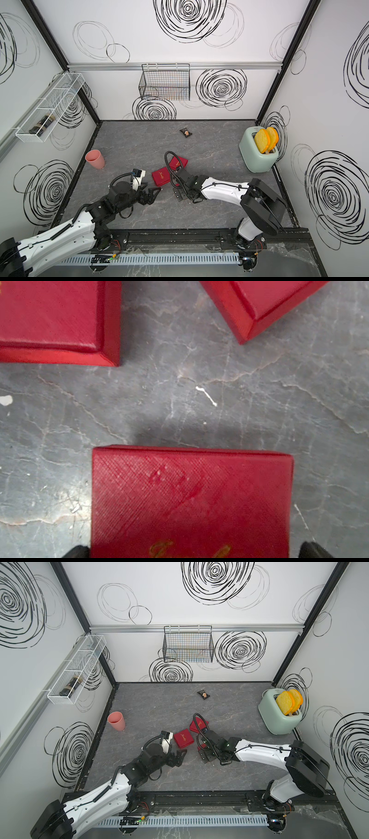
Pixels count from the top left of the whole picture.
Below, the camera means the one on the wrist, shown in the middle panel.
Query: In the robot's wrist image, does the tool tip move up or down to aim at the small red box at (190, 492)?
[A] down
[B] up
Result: [B] up
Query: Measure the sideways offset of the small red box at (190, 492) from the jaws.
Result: 0.3 cm left
